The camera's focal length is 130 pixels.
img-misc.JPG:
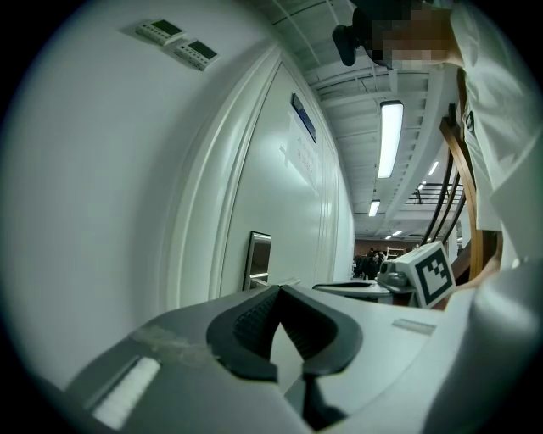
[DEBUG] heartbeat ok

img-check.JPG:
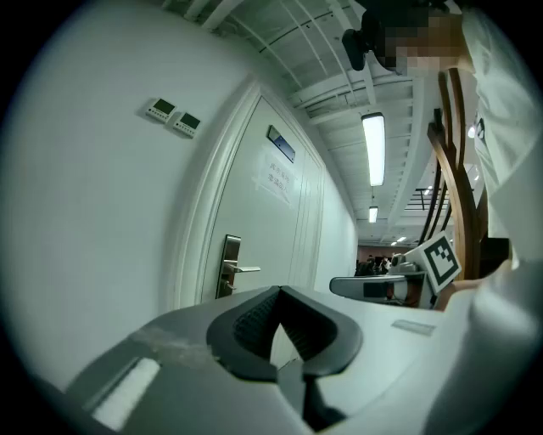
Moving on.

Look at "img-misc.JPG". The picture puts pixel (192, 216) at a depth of 17 cm.
